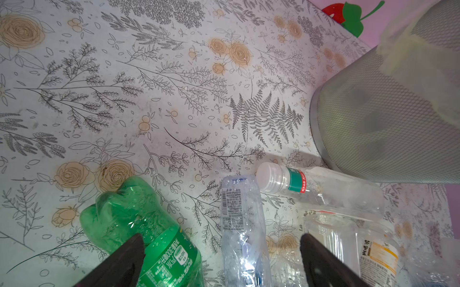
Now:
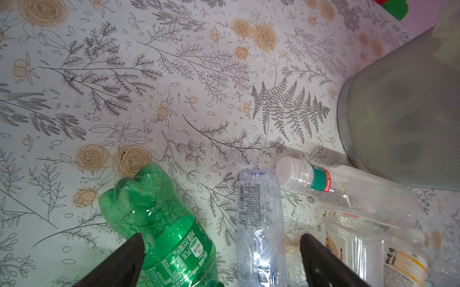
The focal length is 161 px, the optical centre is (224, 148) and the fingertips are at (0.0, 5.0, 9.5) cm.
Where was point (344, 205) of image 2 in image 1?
[319, 203]
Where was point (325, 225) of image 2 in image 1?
[306, 224]
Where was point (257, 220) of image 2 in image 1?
[240, 223]
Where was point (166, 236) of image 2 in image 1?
[150, 247]
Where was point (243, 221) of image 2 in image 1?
[226, 226]
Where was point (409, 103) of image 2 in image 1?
[367, 108]
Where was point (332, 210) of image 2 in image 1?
[311, 209]
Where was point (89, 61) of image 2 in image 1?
[68, 81]
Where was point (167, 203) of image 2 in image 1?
[152, 215]
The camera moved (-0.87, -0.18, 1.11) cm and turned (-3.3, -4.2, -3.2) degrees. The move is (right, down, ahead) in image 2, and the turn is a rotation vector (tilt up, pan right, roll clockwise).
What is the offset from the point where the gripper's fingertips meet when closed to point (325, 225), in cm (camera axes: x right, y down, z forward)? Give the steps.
Same point in image 1: (306, 224)
Lens distortion: small
Corrected for the turn = (306, 224) rotated by (3.3, 4.2, 3.2) degrees = (315, 220)
Disparity in x = 315 - 325 = -10 px
Pixels from centre = 315 - 224 = 91 px
Depth = (focal length * move right - pixels from centre * move ahead) / disparity = (161 * (-0.87) - 91 * 1.11) / (-10) = (-140.07 - 101.01) / (-10) = -241.08 / (-10) = 24.1 cm
Right of the camera ≈ 15.2 cm
Down from the camera ≈ 10.8 cm
From the fingertips = (right, down, depth) - fingertips = (15.2, 10.8, 24.1) - (0.0, 5.0, 9.5) = (15.2, 5.8, 14.6) cm
Between the fingers? no
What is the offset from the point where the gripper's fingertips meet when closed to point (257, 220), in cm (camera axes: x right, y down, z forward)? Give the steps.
Same point in image 1: (240, 223)
Lens distortion: small
Corrected for the turn = (240, 223) rotated by (3.3, 4.2, 3.2) degrees = (248, 214)
Disparity in x = 248 - 257 = -9 px, too small to triangulate
Depth ≈ 16.9 cm
Right of the camera ≈ 3.5 cm
Down from the camera ≈ 7.0 cm
From the fingertips = (right, down, depth) - fingertips = (3.5, 7.0, 16.9) - (0.0, 5.0, 9.5) = (3.5, 2.0, 7.4) cm
Between the fingers? no
